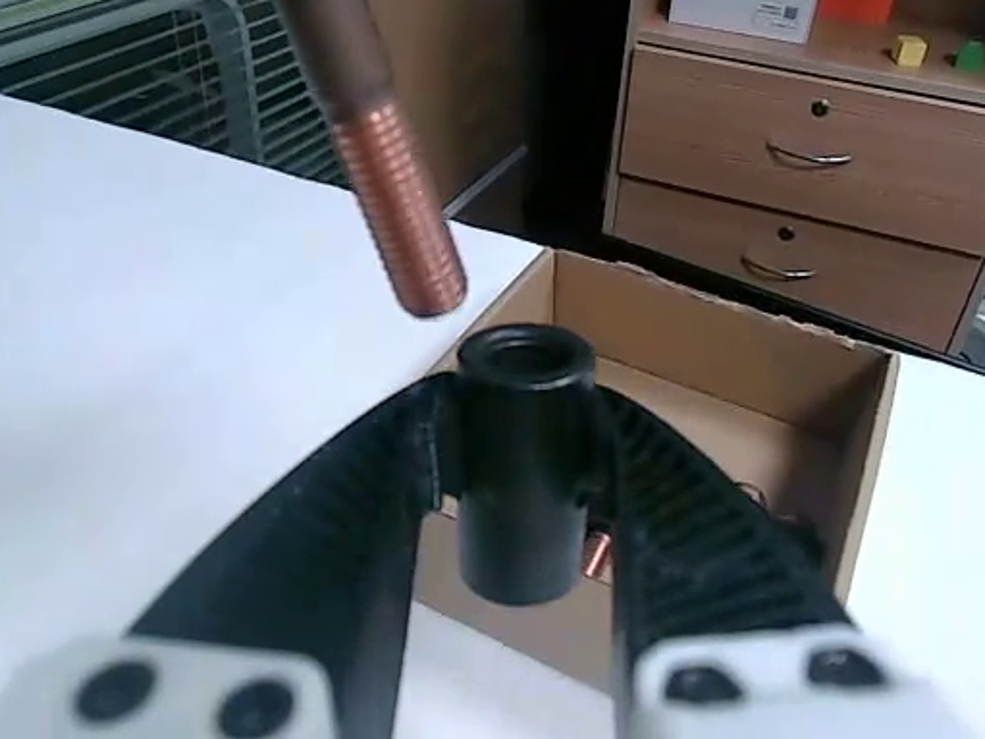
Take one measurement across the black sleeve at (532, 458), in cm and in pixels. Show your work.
Real span ≈ 4.3 cm
Edge pixels: (530, 605), (534, 325)
Span in the image = √((534 − 530)² + (605 − 325)²) = 280 px
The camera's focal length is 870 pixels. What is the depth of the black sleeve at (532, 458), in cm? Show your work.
Depth = focal length × real span ÷ span in the image = 870 × 4.3 ÷ 280 = 13.4 cm
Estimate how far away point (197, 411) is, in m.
0.366
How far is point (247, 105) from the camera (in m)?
1.119
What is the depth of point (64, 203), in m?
0.495
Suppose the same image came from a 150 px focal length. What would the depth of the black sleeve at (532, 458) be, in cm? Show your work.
Depth = focal length × real span ÷ span in the image = 150 × 4.3 ÷ 280 = 2.3 cm
